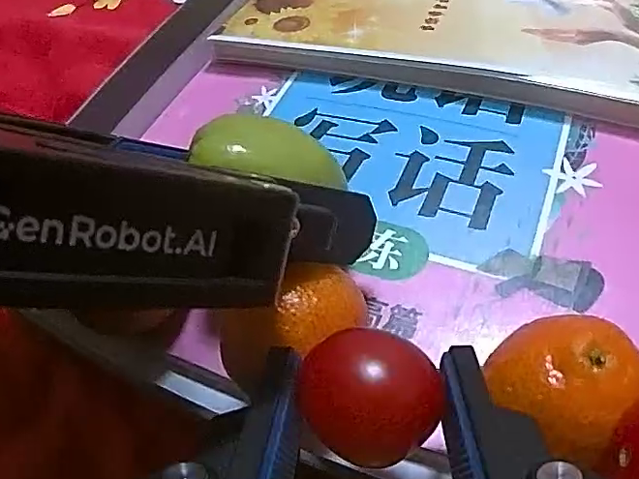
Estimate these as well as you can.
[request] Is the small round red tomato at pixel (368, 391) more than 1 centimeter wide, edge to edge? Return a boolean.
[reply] true
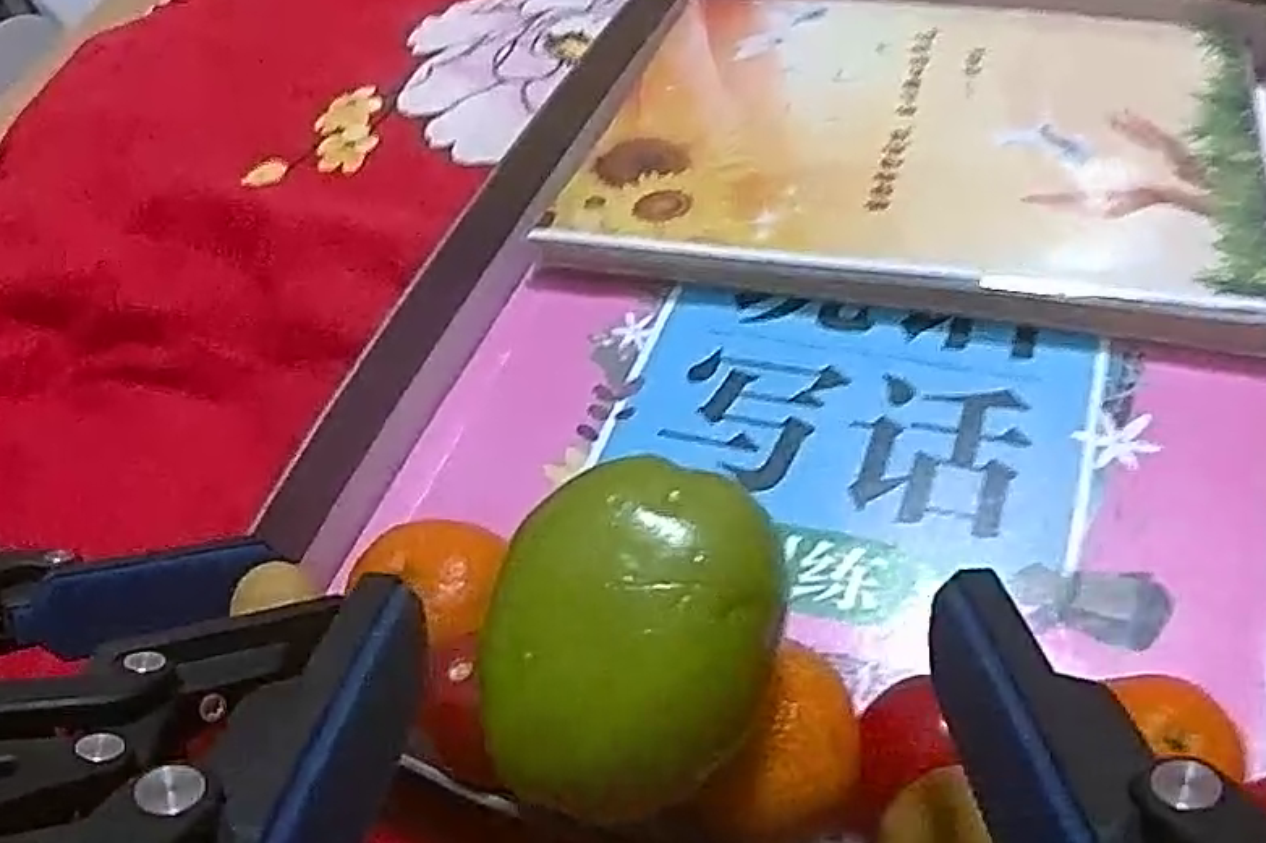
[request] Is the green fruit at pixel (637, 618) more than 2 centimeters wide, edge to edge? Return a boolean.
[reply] true
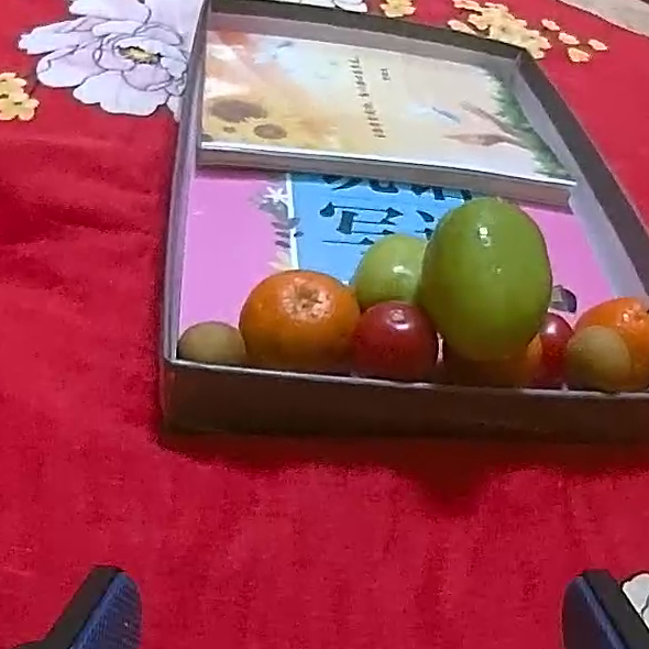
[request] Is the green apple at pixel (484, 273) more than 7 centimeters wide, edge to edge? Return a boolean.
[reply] false
